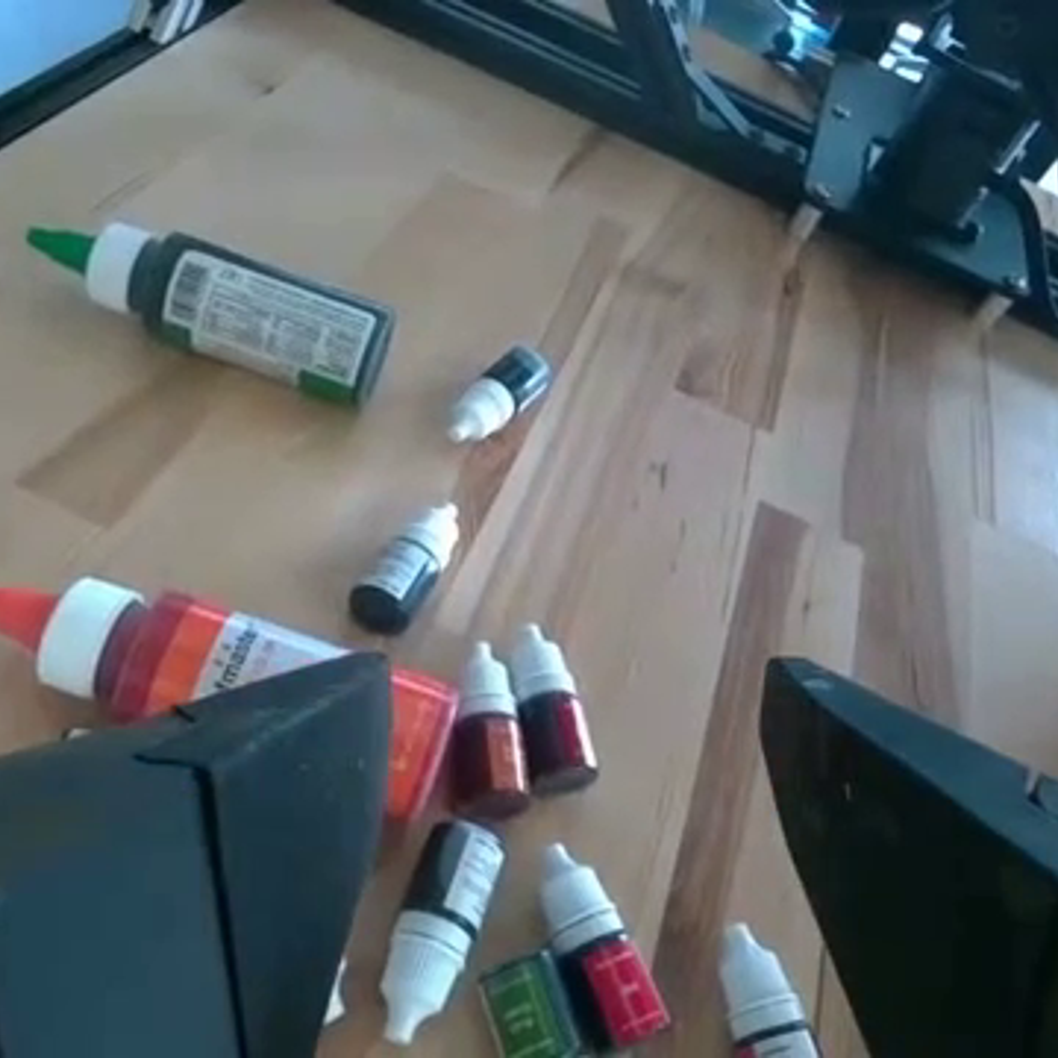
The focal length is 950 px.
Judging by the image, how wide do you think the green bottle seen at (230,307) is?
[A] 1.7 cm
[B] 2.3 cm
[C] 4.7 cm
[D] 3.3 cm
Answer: D
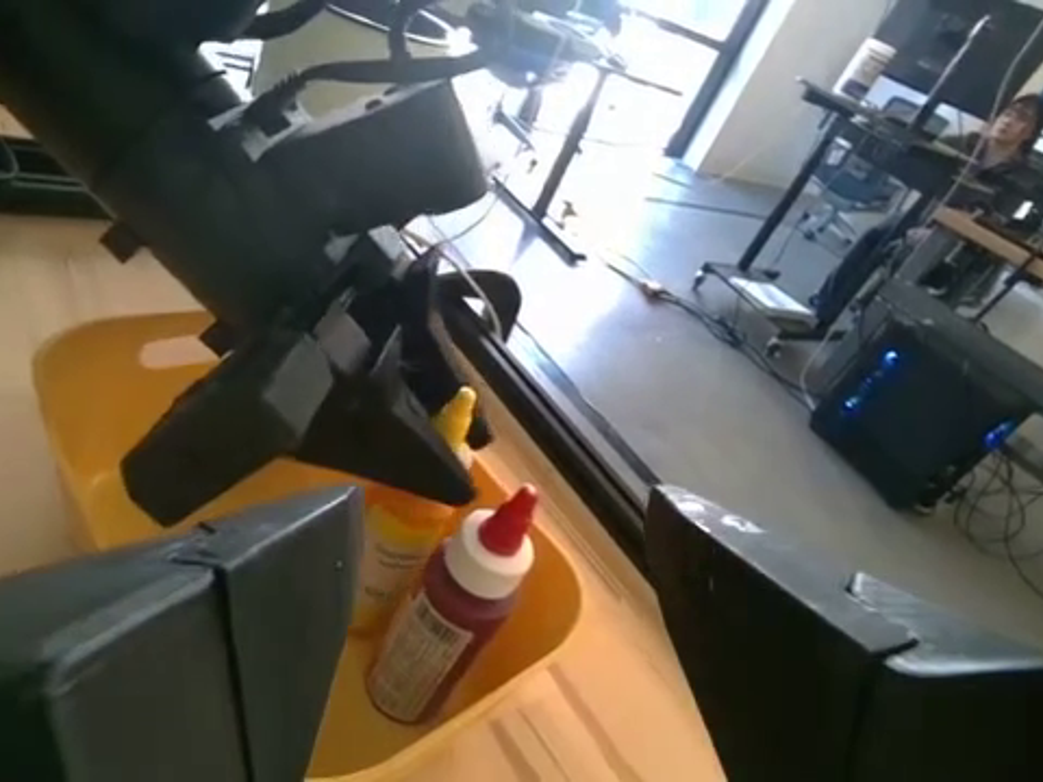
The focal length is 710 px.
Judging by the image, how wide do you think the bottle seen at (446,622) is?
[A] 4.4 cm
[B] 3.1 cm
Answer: B
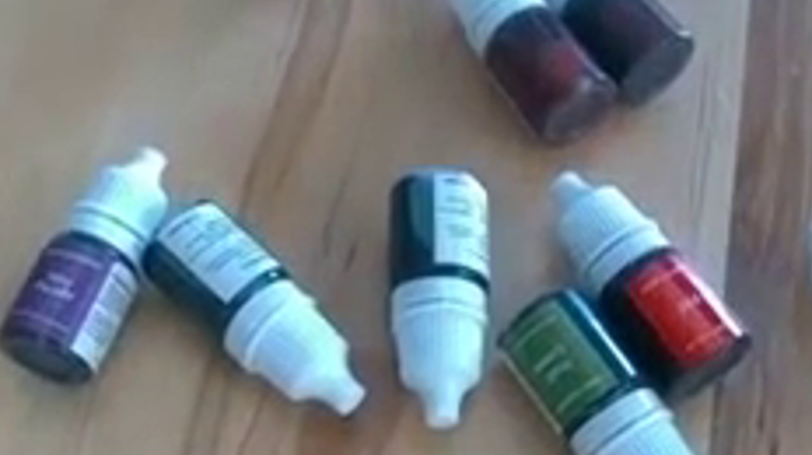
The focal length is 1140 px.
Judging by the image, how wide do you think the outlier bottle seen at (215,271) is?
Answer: 1.7 cm.
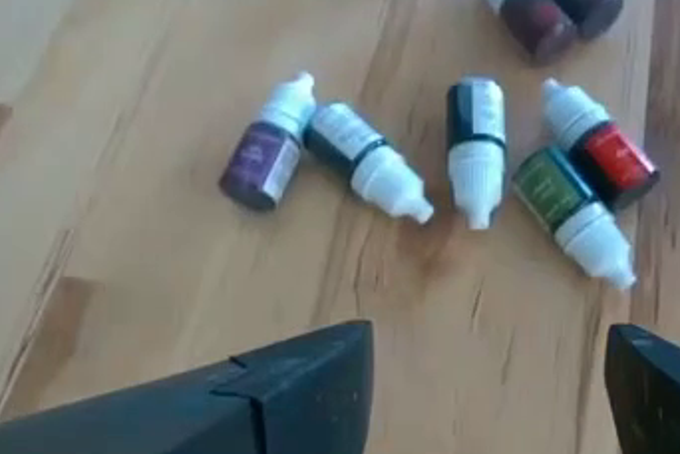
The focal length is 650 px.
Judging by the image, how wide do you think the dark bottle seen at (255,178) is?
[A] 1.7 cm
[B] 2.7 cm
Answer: A
